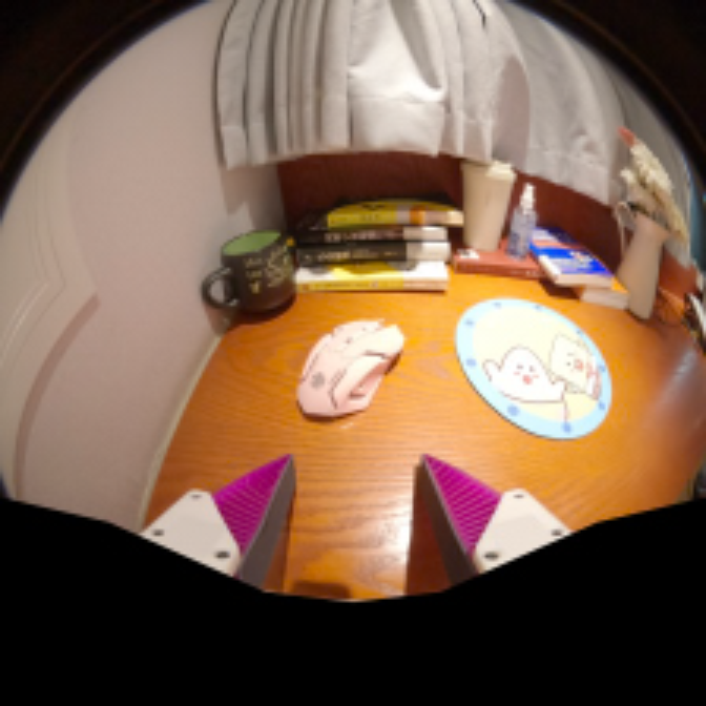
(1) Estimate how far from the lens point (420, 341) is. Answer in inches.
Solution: Roughly 11.7 in
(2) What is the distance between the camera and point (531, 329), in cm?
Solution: Roughly 29.7 cm
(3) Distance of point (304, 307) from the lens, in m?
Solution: Roughly 0.361 m
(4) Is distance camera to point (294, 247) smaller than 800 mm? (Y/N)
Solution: Y
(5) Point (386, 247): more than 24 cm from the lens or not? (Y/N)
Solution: Y
